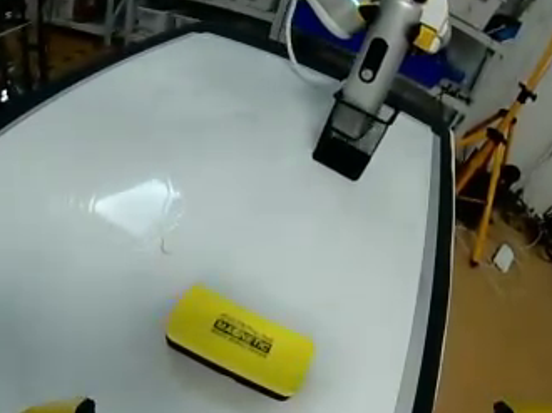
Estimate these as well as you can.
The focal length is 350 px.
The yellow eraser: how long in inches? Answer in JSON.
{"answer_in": 4.3}
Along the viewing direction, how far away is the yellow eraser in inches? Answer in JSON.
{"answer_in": 9.9}
